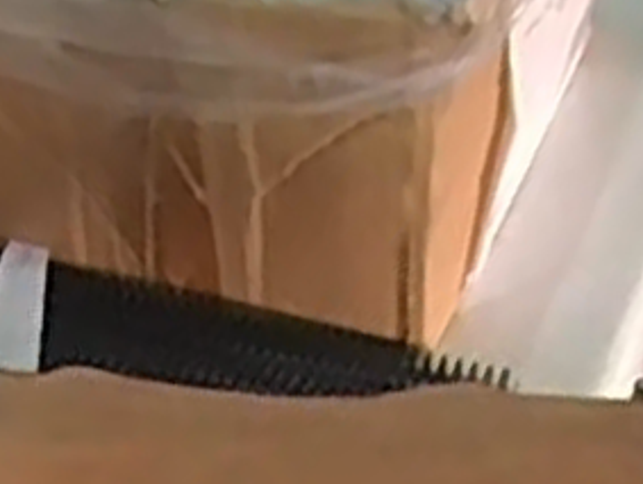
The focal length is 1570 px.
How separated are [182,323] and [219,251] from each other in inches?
1.29

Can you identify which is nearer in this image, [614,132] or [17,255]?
[17,255]

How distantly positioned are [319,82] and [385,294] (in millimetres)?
101

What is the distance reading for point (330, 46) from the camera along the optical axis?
0.545m

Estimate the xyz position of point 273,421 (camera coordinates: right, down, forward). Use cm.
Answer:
(-0.8, 3.1, 27.5)

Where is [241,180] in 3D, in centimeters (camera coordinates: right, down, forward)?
(-3.1, -2.4, 60.5)

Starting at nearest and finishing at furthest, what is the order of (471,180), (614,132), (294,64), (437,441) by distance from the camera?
(437,441) < (294,64) < (471,180) < (614,132)

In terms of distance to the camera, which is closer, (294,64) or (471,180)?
(294,64)

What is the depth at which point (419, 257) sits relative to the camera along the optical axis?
60.5cm

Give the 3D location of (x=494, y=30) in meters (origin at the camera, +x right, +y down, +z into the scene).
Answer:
(0.060, -0.074, 0.551)

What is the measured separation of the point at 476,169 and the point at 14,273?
0.193 meters

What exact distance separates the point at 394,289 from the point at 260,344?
0.200 feet

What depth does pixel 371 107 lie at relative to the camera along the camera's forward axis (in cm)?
56.0

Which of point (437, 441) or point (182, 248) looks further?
point (182, 248)

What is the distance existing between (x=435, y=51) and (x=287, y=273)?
126 mm

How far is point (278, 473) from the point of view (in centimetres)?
26.5

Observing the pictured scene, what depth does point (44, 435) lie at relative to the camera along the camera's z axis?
0.841ft

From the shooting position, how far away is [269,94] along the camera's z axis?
1.849ft

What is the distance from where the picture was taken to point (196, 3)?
54.8cm

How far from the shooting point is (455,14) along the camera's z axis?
53.8cm

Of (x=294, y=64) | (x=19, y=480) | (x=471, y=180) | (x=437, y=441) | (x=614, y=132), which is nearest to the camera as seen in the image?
(x=19, y=480)

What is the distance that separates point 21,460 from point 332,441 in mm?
55

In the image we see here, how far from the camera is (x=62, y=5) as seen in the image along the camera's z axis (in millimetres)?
564
